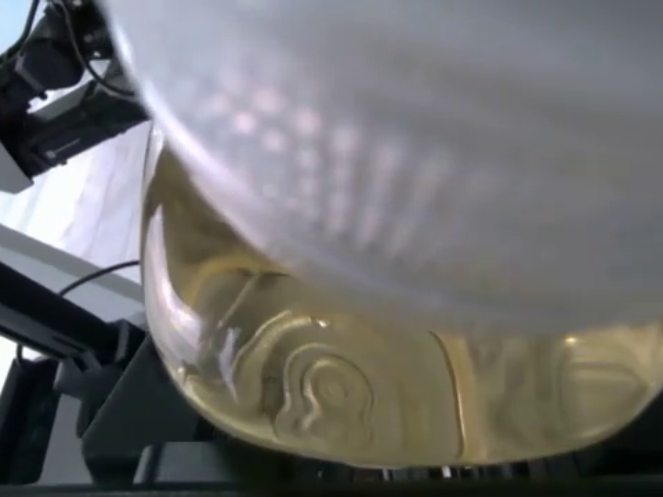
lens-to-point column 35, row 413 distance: 39.9 cm.
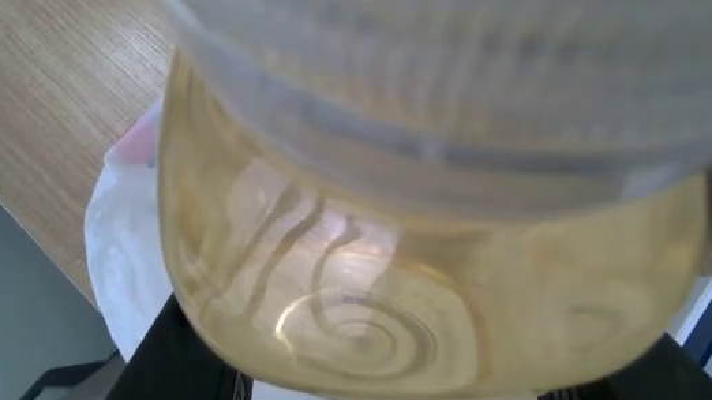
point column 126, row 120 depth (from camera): 27.6 cm.
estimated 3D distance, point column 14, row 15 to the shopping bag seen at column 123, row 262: 25.5 cm.
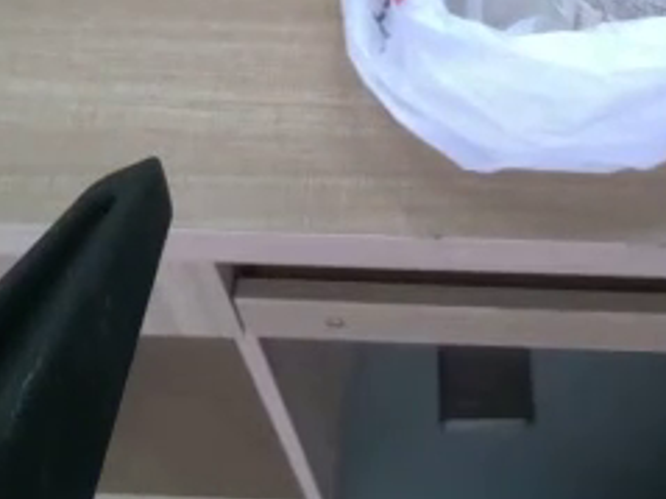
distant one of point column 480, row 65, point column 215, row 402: Point column 215, row 402.
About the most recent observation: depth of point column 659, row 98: 35.8 cm.
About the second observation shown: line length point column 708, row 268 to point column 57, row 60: 42.1 cm.
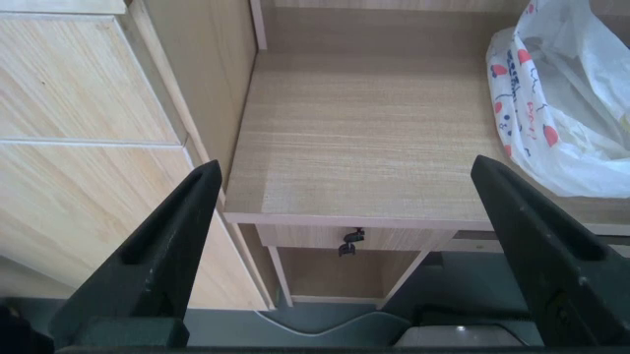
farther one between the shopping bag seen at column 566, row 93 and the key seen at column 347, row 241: The shopping bag.
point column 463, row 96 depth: 51.1 cm.
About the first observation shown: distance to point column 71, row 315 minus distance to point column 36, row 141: -17.8 cm.
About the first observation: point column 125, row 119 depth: 45.3 cm.
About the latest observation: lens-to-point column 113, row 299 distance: 7.0 cm.
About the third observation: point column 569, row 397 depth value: 110.1 cm.
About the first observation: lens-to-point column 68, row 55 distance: 42.6 cm.
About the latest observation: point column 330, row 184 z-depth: 41.2 cm.
